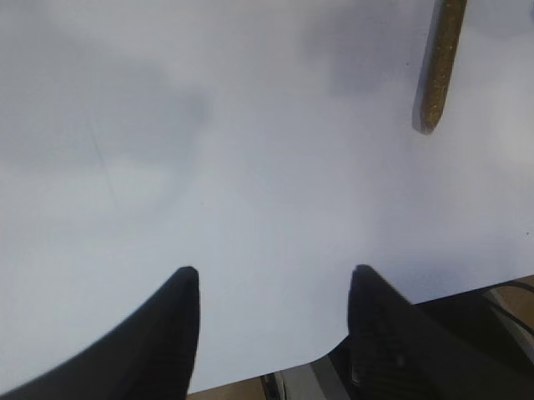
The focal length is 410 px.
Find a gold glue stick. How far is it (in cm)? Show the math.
Position in the image: (440, 67)
Opposite edges: (429, 63), (452, 68)
Size in the image = sqrt((452 - 429)^2 + (68 - 63)^2) = 24 px
Real size: about 1.5 cm
Distance from the camera = focal length * real size / size in the image = 410 * 1.5 / 24 = 25.6 cm
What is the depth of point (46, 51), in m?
0.25
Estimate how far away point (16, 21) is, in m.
0.24
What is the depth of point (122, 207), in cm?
26.7
